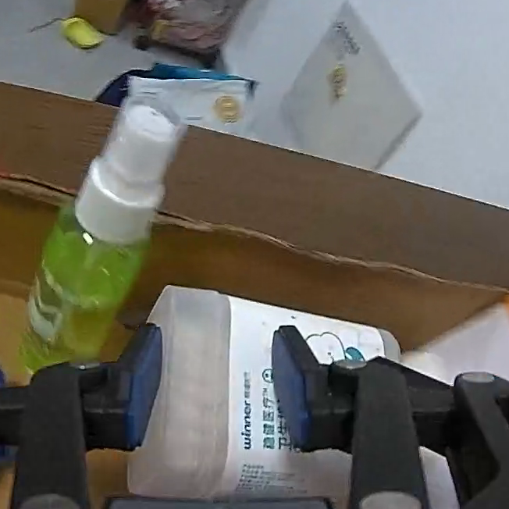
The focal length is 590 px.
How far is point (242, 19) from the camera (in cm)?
185.9
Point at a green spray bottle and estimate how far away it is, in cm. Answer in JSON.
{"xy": [97, 243], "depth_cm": 17.1}
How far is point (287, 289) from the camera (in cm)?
25.4
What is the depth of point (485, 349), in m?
0.282
